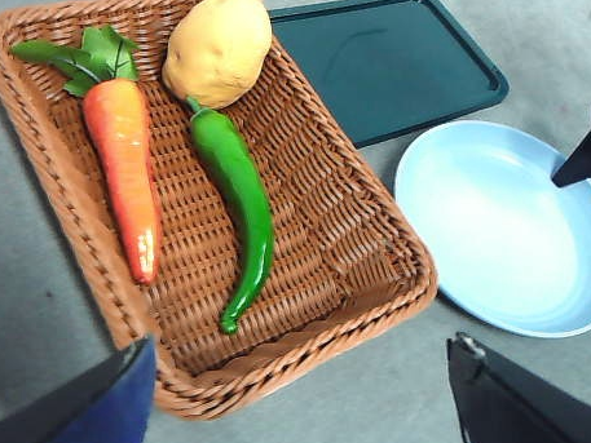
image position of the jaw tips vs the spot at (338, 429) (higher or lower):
higher
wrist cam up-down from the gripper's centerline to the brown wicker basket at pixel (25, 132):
0.009 metres up
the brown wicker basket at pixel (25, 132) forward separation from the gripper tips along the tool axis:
0.226 metres
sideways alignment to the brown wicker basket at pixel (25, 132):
0.158 metres to the left
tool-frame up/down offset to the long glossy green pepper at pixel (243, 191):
0.037 metres down
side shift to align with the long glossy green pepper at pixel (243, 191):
0.041 metres to the left
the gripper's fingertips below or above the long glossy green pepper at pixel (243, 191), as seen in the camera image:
below
